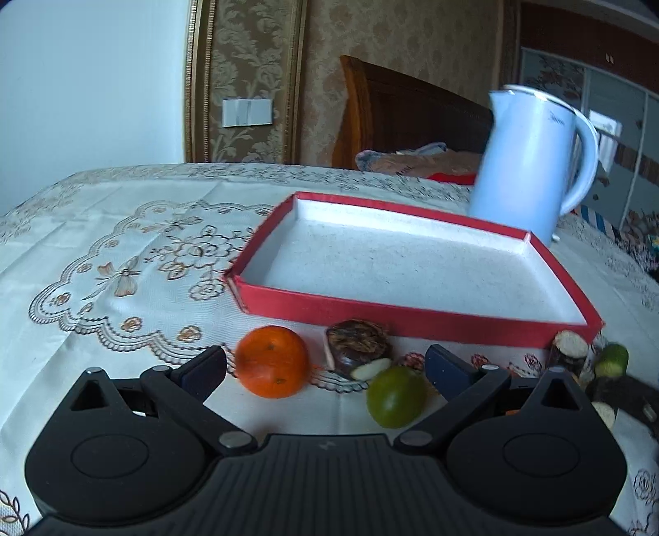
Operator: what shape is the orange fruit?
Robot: round
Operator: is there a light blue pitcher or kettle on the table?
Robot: yes, at the back right
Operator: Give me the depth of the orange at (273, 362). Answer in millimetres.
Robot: ~158 millimetres
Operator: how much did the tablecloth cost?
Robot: Can't tell the tablecloth's price from a photo.
